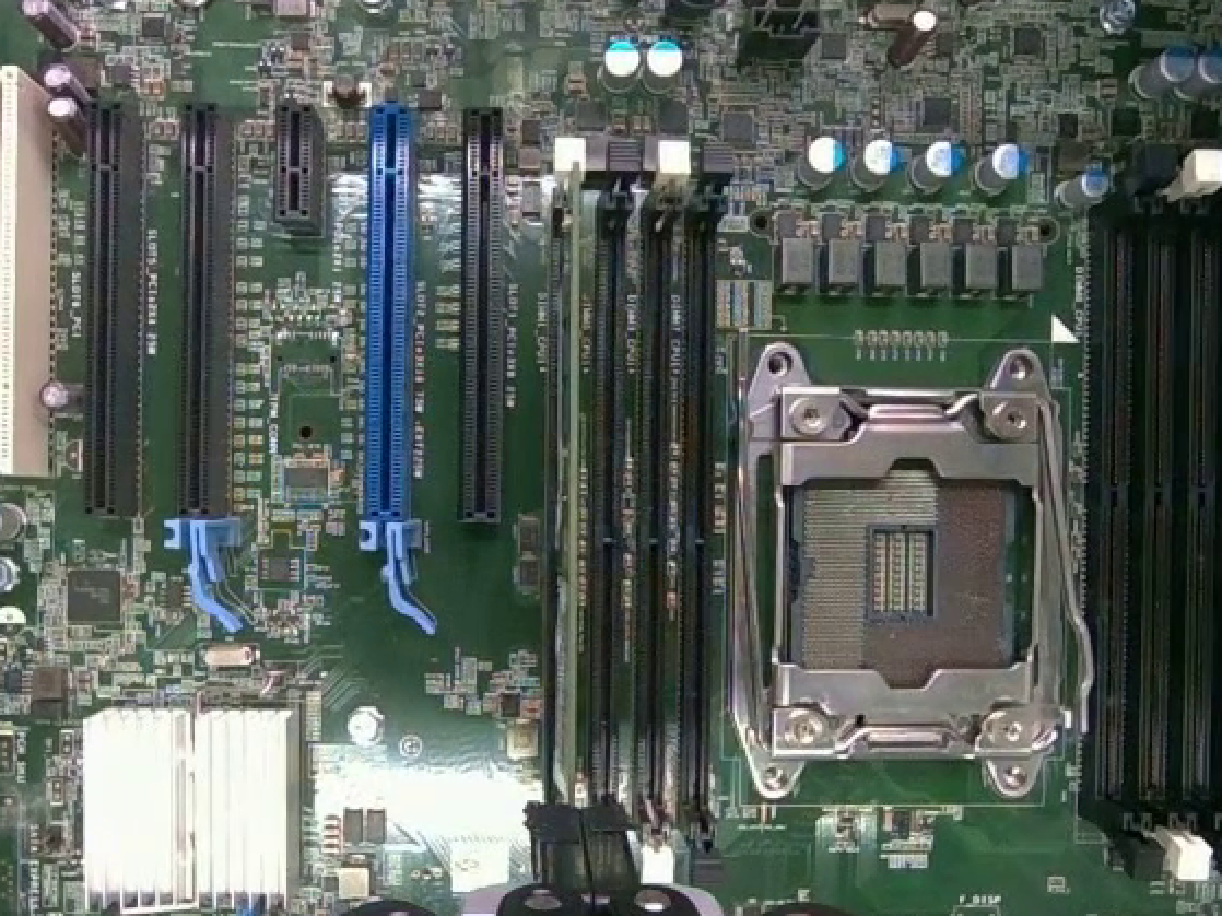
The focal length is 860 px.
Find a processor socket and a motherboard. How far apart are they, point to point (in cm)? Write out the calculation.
Processor socket: at (901, 595), depth ≈ 19.6 cm
Motherboard: at (420, 409), depth ≈ 19.6 cm
Gap across the image ≈ 11.7 cm
Depth gap = 19.6 − 19.6 = 0.0 cm
Total distance = √(gap across the image² + depth gap²) = √(11.7² + 0.0²) = 11.7 cm
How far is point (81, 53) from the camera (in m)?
0.194
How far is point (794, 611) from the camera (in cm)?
19.5
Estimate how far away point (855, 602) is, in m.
0.195
